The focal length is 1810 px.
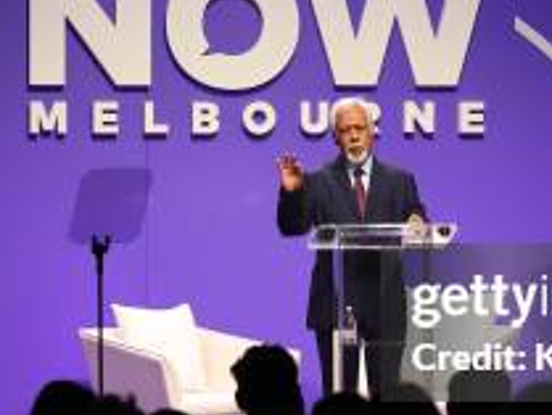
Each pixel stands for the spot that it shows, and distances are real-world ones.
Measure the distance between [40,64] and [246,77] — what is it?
1013 mm

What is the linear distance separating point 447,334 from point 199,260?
3550mm

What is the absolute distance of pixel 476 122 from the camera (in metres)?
9.01

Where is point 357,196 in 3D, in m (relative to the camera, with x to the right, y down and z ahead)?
(0.35, -0.05, 7.82)

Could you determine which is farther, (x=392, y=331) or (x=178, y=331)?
(x=178, y=331)

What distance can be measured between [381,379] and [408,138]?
104 inches

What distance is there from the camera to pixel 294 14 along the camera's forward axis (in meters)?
8.92

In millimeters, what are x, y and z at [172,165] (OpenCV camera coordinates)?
(-507, -208, 8895)

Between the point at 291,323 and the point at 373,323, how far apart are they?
1.60 meters

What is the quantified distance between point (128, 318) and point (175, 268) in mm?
507

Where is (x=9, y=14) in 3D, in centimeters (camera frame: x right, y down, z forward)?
(-131, -95, 883)

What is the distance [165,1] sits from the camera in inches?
350

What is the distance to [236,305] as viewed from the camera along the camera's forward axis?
881 centimetres

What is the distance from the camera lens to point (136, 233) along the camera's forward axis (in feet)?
29.0

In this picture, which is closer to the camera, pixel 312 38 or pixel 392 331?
pixel 392 331

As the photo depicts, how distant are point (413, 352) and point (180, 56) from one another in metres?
3.43

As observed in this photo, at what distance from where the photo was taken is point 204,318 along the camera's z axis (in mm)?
8765

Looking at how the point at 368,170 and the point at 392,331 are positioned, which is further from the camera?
the point at 368,170

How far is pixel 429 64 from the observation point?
8971mm

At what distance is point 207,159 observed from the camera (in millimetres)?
8906

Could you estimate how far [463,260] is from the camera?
5479 millimetres
